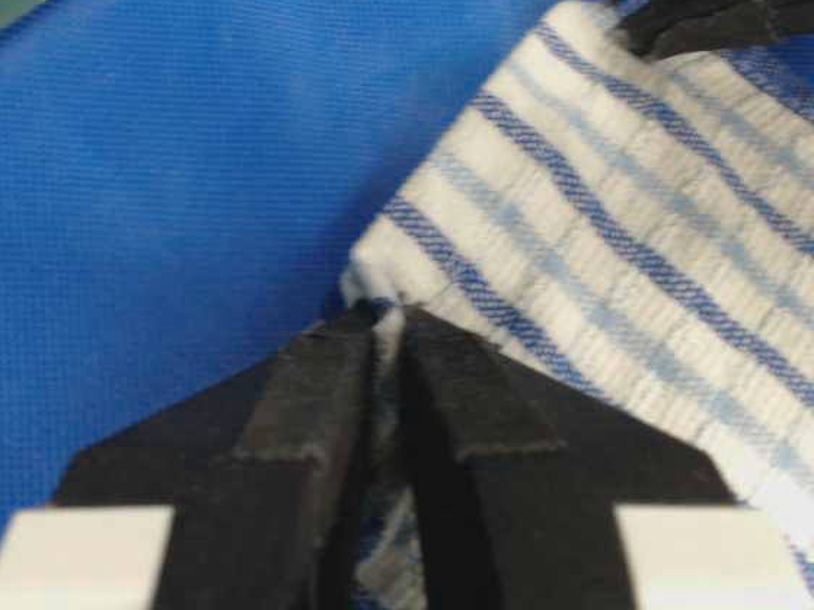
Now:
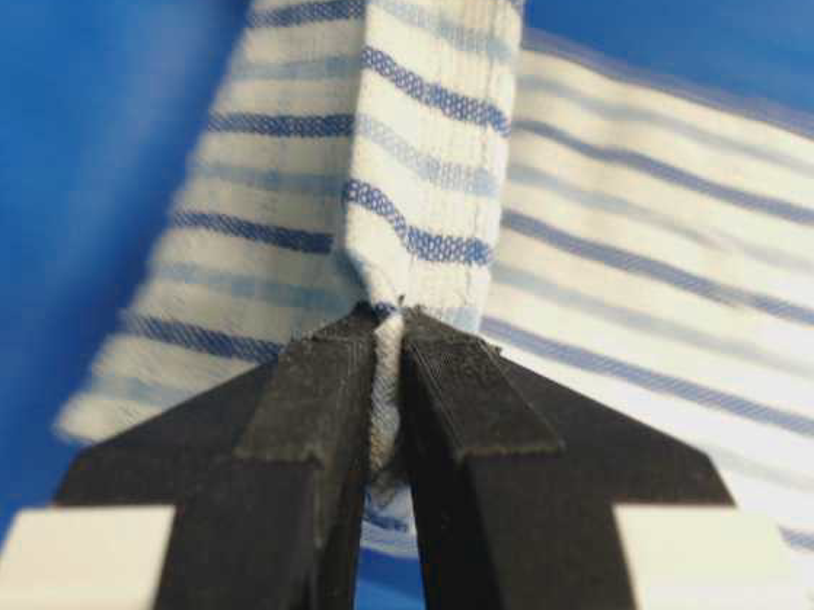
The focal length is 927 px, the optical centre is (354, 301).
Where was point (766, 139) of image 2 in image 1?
out of view
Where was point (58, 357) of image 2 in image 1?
out of view
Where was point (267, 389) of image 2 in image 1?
on the gripper
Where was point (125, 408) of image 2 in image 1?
out of view
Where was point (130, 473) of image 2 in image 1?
on the gripper
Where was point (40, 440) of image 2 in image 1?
out of view
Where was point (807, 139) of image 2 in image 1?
out of view
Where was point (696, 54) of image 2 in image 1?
out of view
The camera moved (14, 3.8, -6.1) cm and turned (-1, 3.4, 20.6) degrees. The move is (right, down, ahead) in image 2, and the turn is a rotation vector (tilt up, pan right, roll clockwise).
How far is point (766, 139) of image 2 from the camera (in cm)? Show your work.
Same point in image 1: out of view, so can't triangulate
Depth ≈ 23.1 cm
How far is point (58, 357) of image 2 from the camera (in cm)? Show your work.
Same point in image 1: out of view, so can't triangulate
Depth ≈ 21.4 cm
